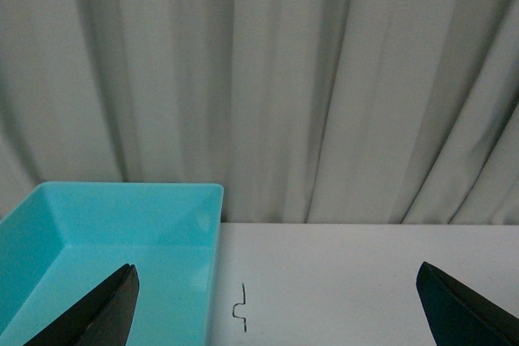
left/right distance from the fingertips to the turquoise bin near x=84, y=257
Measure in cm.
left: 22.3 centimeters

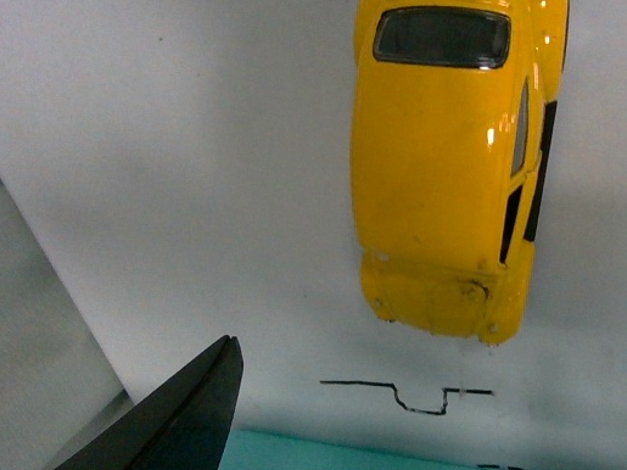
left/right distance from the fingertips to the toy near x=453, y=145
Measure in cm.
right: 0.4 centimeters

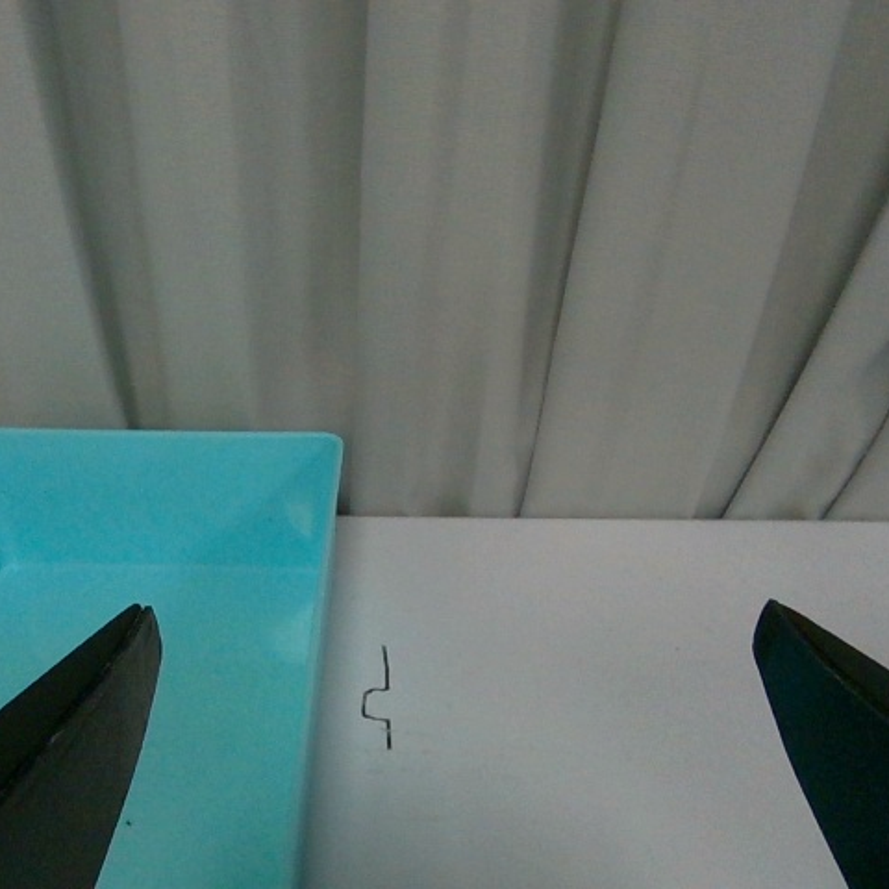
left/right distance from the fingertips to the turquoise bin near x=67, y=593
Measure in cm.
left: 20.8 centimeters

